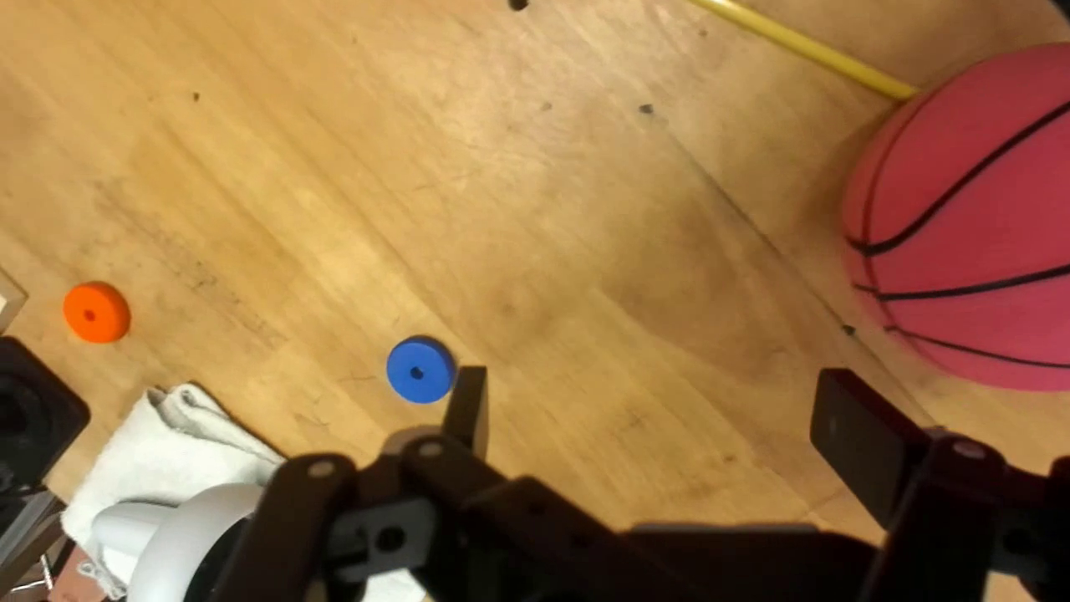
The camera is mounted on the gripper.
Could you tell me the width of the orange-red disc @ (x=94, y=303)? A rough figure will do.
Approx. 4 centimetres.
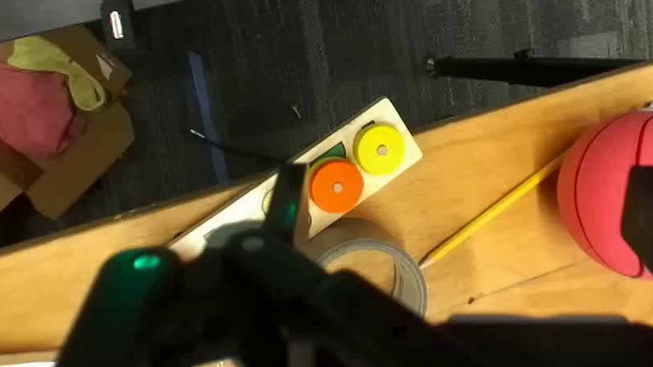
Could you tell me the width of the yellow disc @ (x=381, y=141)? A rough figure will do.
Approx. 4 centimetres.
